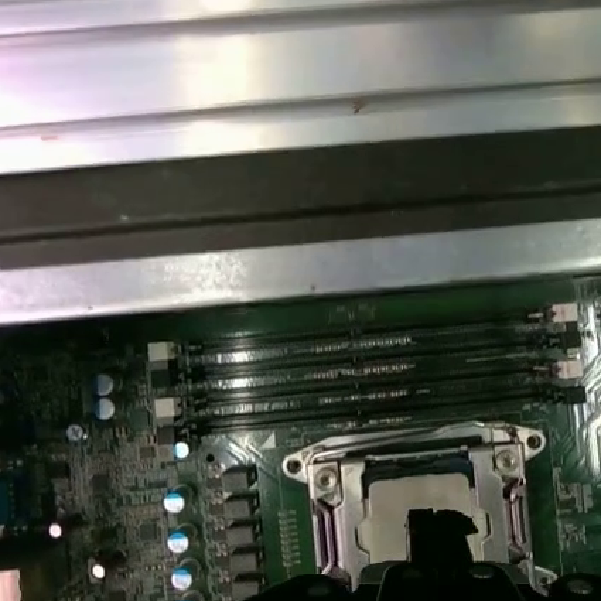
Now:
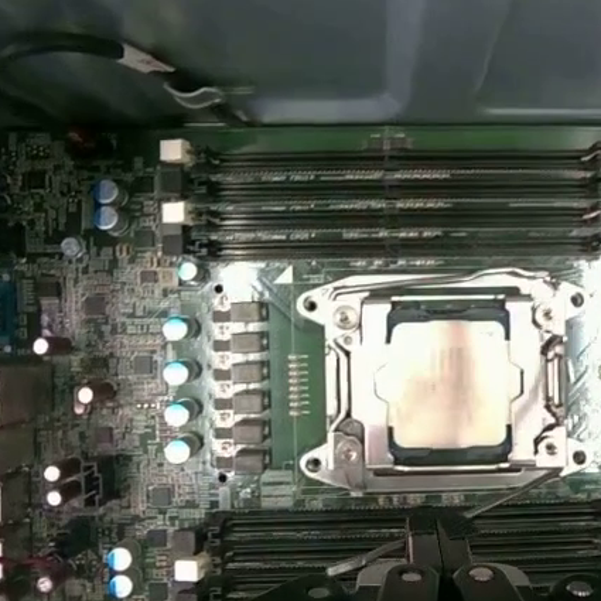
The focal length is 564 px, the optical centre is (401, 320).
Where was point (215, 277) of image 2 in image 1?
[207, 448]
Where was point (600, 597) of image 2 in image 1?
on the gripper
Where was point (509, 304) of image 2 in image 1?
[472, 455]
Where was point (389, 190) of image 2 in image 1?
[356, 359]
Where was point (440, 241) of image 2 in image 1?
[406, 400]
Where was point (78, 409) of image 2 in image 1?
[93, 579]
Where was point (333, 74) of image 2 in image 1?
hidden
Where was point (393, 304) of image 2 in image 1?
[368, 463]
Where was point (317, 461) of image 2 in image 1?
out of view
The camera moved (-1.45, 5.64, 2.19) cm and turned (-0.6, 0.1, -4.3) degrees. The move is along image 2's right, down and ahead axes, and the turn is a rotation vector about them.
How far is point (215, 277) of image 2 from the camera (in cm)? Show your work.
In image 1: (207, 448)
Lens distortion: small
Corrected for the turn = (207, 448) rotated by (0.6, -0.1, 4.3) degrees = (198, 427)
Shift in y = 427 - 277 = 150 px
Pixels from centre = 427 - 320 = 107 px
Depth = (focal length * move down - pixels from centre * move ahead) / shift = (564 * 5.64 - 107 * 2.19) / 150 = (3180.96 - 234.33) / 150 = 2946.63 / 150 = 19.6 cm
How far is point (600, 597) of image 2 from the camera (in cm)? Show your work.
In image 1: it moves with the camera, so can't triangulate
Depth by eye: about 10.3 cm
